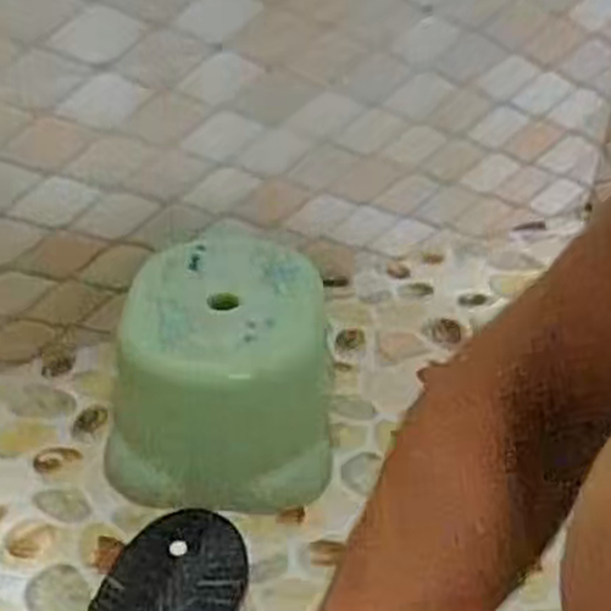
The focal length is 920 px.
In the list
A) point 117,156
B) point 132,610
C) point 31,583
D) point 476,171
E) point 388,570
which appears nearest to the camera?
point 388,570

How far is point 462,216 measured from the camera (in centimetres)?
116.9

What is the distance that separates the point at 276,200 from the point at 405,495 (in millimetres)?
654

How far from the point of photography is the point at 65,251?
3.008ft

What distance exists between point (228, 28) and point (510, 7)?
323mm

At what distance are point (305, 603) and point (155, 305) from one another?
0.934 ft

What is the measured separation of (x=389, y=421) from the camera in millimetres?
893

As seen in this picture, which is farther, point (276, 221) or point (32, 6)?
point (276, 221)

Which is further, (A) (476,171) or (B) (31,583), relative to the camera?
(A) (476,171)

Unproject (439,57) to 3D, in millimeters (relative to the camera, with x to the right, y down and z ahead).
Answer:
(139, -259, 1012)

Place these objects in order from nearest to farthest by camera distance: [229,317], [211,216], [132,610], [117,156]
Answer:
[132,610]
[229,317]
[117,156]
[211,216]

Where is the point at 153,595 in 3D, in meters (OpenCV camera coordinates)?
(-0.114, 0.217, 0.670)

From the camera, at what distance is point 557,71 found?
3.704 feet

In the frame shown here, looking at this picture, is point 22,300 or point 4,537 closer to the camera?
point 4,537

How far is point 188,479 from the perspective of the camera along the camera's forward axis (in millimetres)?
764

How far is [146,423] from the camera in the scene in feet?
2.56

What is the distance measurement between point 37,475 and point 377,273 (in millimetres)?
476

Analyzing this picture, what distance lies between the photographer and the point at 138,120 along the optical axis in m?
0.89

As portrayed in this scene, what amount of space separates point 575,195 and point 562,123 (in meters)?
0.11

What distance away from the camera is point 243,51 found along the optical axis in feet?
2.91

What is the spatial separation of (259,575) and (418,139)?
0.55 metres

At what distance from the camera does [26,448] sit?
2.790 feet

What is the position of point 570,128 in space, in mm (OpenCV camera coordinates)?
(324, -216, 1191)
